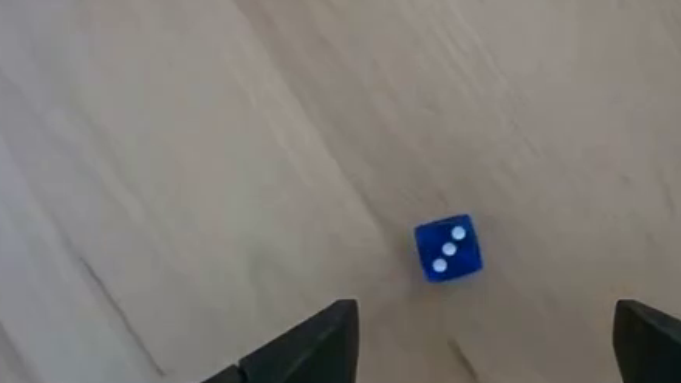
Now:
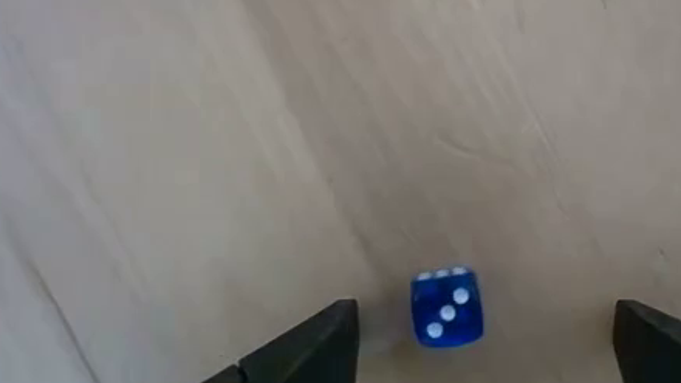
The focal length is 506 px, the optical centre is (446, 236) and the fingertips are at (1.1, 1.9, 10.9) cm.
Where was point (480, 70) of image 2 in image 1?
[452, 42]
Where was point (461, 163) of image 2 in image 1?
[446, 125]
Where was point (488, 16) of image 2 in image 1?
out of view
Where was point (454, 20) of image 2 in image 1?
[425, 2]
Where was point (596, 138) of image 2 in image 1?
[558, 89]
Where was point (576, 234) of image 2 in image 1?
[552, 174]
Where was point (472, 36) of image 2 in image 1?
[442, 14]
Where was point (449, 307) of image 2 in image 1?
[450, 244]
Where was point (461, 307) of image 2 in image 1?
[460, 243]
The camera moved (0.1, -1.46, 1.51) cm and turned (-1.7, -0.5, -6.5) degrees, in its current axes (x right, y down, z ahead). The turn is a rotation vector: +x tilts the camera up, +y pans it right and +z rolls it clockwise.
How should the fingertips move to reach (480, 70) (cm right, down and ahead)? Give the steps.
In image 1: (452, 42)
Lens distortion: small
Corrected for the turn = (452, 42) rotated by (1.7, 0.5, 6.5) degrees = (480, 27)
Shift in y = 27 - 70 = -43 px
Pixels from centre = 27 - 236 = -209 px
Depth = (focal length * move down - pixels from centre * move ahead) / shift = (506 * (-1.46) - (-209) * 1.51) / (-43) = (-738.76 - (-315.59)) / (-43) = -423.17 / (-43) = 9.8 cm
Right of the camera = (x - centre x) * depth / focal length = (480 - 446) * 9.8 / 506 = 0.7 cm
Down from the camera = (y - centre y) * depth / focal length = (70 - 236) * 9.8 / 506 = -3.2 cm
Offset = (right, down, depth) - fingertips = (0.7, -3.2, 9.8) - (1.1, 1.9, 10.9) = (-0.4, -5.1, -1.1) cm
Would the fingertips close on that exact spot? no
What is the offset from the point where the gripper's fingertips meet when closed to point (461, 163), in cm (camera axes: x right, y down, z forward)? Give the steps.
In image 1: (446, 125)
Lens distortion: small
Corrected for the turn = (446, 125) rotated by (1.7, 0.5, 6.5) degrees = (464, 110)
Shift in y = 110 - 163 = -53 px
Pixels from centre = 110 - 236 = -126 px
Depth = (focal length * move down - pixels from centre * move ahead) / shift = (506 * (-1.46) - (-126) * 1.51) / (-53) = (-738.76 - (-190.26)) / (-53) = -548.5 / (-53) = 10.3 cm
Right of the camera = (x - centre x) * depth / focal length = (461 - 446) * 10.3 / 506 = 0.3 cm
Down from the camera = (y - centre y) * depth / focal length = (163 - 236) * 10.3 / 506 = -1.5 cm
Offset = (right, down, depth) - fingertips = (0.3, -1.5, 10.3) - (1.1, 1.9, 10.9) = (-0.8, -3.4, -0.6) cm
Would the fingertips close on that exact spot? no
